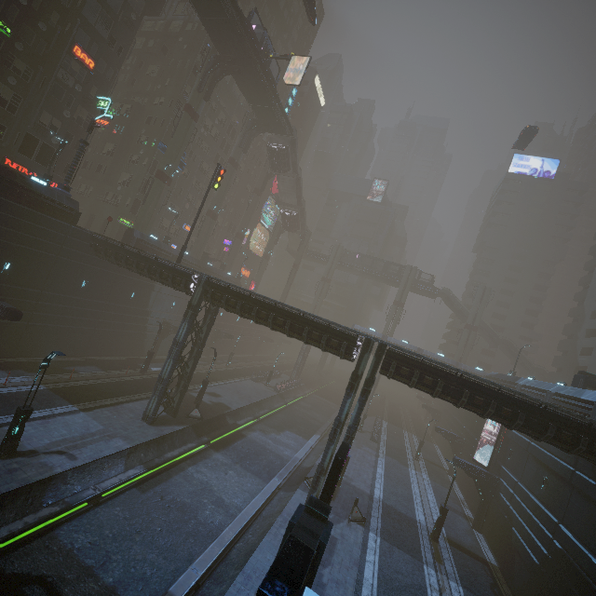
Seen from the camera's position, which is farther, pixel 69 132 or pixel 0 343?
pixel 69 132

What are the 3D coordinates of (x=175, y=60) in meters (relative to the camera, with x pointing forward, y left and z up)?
(42.19, 17.34, 33.68)

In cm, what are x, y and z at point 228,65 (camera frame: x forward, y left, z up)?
(3781, 880, 2948)

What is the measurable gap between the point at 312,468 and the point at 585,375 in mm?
23592

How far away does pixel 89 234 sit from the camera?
2681 centimetres

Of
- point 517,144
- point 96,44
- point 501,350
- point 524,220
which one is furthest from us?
point 524,220

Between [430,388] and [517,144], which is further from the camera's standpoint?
[517,144]

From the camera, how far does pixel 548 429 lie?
49.1 feet

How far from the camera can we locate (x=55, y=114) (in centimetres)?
2973

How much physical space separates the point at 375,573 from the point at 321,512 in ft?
23.6

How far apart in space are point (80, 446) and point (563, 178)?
9951 cm

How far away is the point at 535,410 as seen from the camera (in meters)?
15.2

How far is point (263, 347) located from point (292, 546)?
6126 centimetres

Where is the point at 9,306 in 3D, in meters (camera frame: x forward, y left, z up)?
(21.08, 20.39, -0.63)

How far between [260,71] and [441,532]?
5134 centimetres

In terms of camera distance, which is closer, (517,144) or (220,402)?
(220,402)

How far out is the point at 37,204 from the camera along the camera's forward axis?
76.4 ft

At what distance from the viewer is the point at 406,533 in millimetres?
21344

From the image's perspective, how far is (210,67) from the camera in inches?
1448

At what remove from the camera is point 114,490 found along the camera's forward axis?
16344 millimetres

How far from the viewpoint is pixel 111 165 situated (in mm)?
40312

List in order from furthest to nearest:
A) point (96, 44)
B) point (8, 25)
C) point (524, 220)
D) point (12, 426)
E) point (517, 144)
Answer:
point (524, 220) > point (517, 144) > point (96, 44) > point (8, 25) > point (12, 426)

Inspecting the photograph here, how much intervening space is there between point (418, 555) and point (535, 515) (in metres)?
8.27
